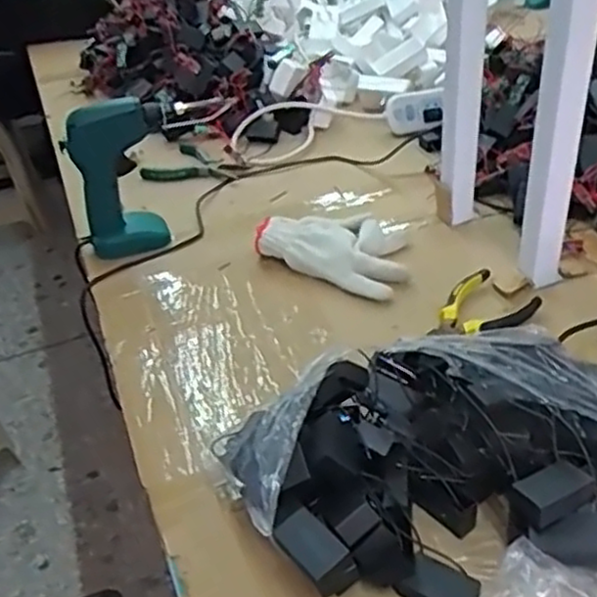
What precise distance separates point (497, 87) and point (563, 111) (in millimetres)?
433

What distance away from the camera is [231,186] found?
0.982m

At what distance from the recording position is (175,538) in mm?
535

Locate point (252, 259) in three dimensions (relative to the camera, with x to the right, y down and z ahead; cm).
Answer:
(-5.4, -4.5, 83.6)

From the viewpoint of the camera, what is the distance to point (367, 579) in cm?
48.5

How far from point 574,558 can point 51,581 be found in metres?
1.181

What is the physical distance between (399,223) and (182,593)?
0.517 meters

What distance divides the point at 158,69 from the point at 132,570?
3.022ft

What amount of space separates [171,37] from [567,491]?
41.14 inches

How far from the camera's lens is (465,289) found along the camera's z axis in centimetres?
73.4

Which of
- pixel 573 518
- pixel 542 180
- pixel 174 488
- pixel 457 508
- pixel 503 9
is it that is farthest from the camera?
pixel 503 9

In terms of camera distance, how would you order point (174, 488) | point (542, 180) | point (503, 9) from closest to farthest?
point (174, 488) → point (542, 180) → point (503, 9)

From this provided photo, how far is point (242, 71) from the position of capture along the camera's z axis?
43.39 inches

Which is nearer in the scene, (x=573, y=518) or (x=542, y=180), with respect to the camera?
(x=573, y=518)

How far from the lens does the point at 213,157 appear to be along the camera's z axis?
1047mm

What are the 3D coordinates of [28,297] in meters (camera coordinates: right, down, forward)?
(-0.783, -0.004, 2.099)

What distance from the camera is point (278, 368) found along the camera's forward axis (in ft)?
2.250

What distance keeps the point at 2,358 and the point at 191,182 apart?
1145 millimetres

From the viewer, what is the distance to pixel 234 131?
3.606ft

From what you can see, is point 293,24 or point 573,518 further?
point 293,24

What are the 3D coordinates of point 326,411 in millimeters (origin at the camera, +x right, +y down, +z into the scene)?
(21, 86, 538)

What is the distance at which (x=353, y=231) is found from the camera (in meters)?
0.823

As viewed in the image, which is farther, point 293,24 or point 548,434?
point 293,24
